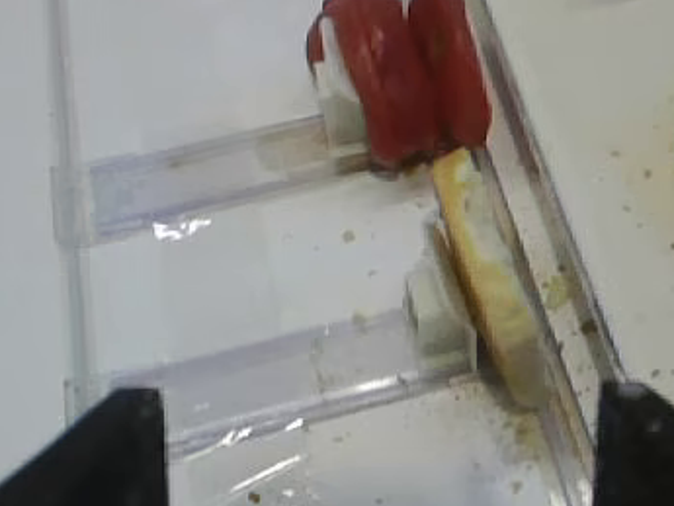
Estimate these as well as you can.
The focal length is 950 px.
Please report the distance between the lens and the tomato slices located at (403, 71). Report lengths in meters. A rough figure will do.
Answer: 0.37 meters
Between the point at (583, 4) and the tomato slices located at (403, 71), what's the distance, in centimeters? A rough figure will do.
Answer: 12 centimeters
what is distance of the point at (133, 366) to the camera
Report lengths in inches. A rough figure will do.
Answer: 15 inches
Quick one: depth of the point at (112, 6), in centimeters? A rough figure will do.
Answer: 48 centimeters
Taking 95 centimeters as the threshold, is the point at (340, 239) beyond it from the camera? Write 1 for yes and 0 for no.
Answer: 0
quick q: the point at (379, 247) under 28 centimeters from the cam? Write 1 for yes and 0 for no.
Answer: 0
